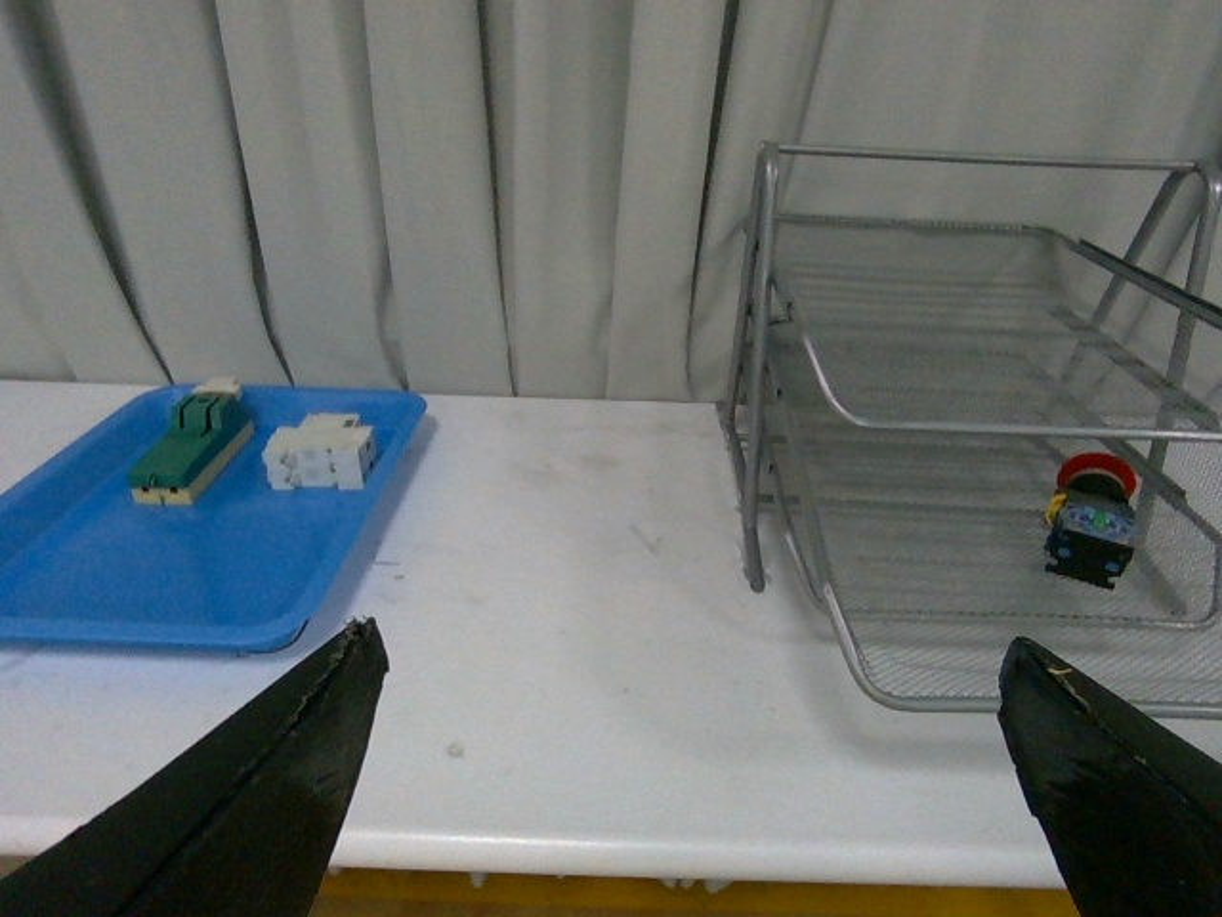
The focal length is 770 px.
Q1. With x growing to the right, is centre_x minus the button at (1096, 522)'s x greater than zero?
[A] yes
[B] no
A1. [B]

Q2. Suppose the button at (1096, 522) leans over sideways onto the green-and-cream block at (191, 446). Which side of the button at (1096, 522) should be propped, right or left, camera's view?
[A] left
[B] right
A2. [A]

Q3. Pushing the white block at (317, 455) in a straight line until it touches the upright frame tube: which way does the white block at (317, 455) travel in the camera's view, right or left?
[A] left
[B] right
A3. [B]

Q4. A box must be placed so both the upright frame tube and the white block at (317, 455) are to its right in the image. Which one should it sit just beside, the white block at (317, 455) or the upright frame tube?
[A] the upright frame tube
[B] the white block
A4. [B]

